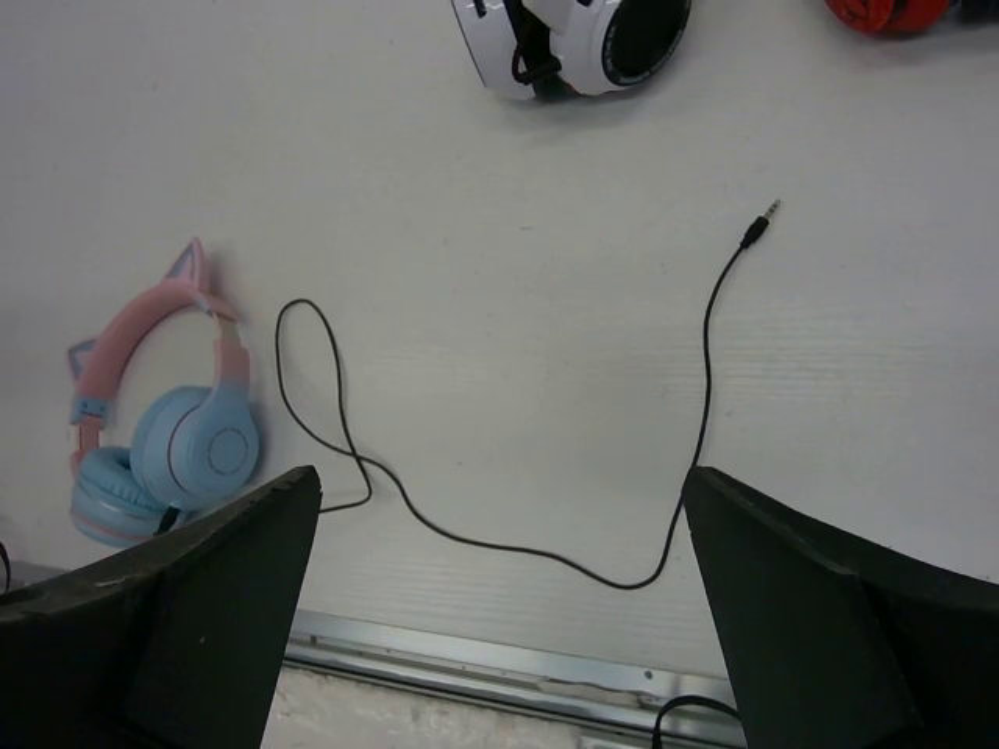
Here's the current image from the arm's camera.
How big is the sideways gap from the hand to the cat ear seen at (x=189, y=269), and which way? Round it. 10 in left or so.
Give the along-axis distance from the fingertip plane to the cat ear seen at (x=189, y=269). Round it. The cat ear seen at (x=189, y=269): 13 in.
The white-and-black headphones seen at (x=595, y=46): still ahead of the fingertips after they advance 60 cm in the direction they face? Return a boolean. False
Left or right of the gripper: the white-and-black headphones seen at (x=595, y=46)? Should be right.
